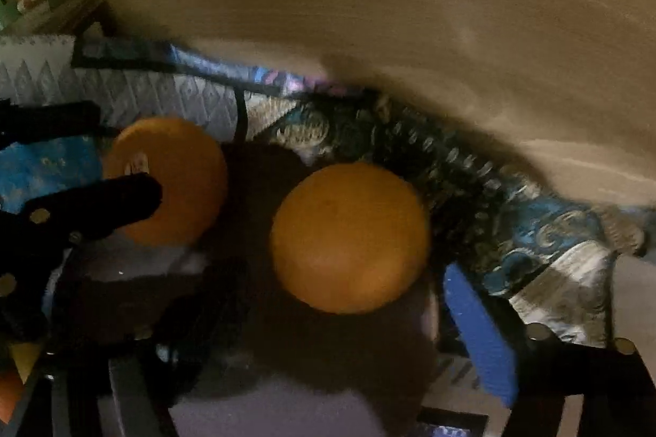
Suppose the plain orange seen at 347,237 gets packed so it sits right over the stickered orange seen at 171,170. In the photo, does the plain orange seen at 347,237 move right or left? left
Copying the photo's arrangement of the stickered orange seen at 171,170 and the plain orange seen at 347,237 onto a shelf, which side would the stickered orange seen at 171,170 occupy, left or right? left
